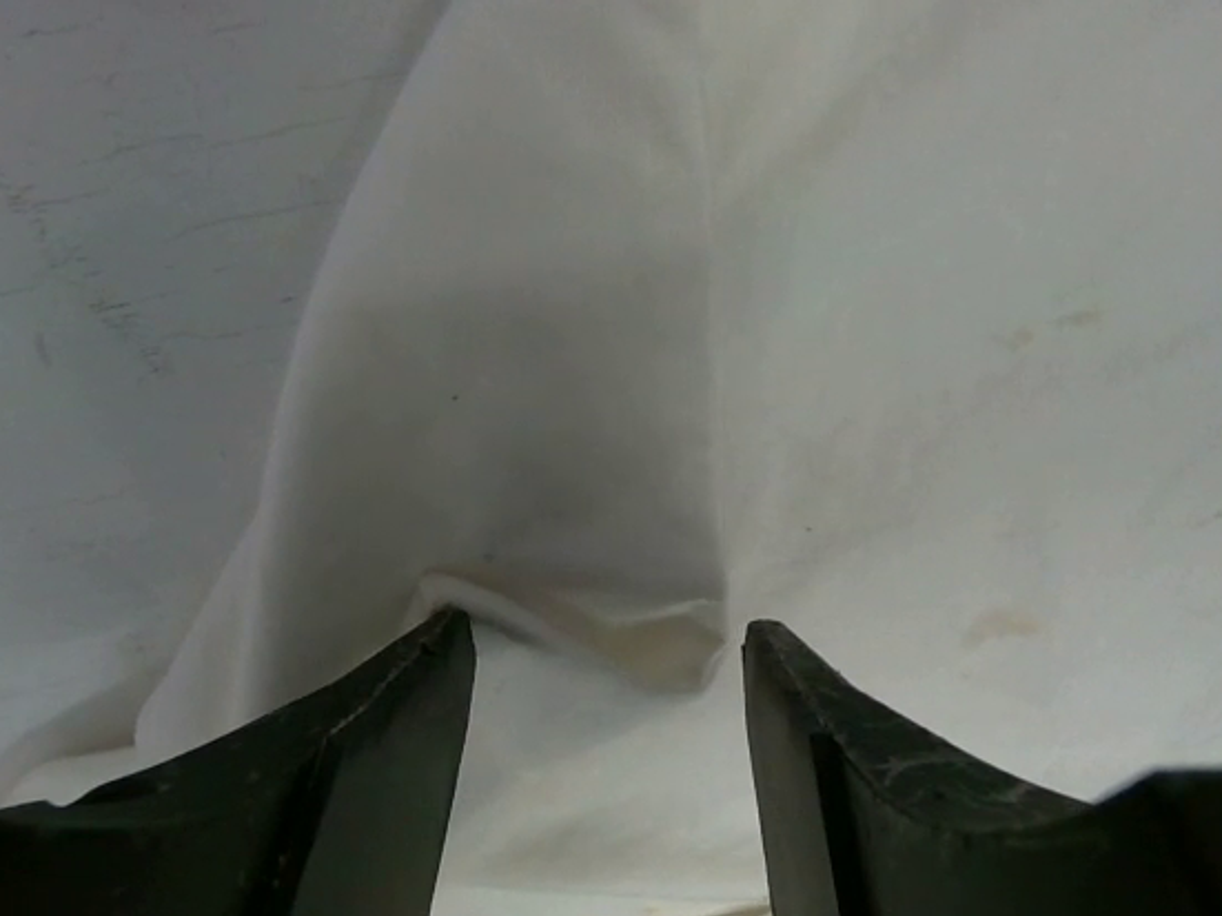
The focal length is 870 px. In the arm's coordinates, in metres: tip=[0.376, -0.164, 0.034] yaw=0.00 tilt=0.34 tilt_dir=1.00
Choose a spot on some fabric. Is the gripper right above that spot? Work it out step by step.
Fabric: pixel (914, 331)
Going straight down, the gripper lands at: (592, 587)
Offset right in the picture ≈ 0.054 m
Offset up in the picture ≈ 0.046 m
Picture right, in the arm's axes = (cos(yaw), sin(yaw)) = (cos(0.00), sin(0.00)) = (1.000, 0.000)
Picture up, in the arm's axes = (-sin(yaw), cos(yaw)) = (0.000, 1.000)
Move = offset right * picture right + offset up * picture up = 0.054 * (1.000, 0.000) + 0.046 * (0.000, 1.000) = (0.054, 0.046) m
Target = tip + move = (0.376, -0.164) + (0.054, 0.046) = (0.430, -0.118) m
Length of the move = sqrt(0.054^2 + 0.046^2) = 0.071 m
Lined up (within 0.02 m)? 0.071 >= 0.02, so no
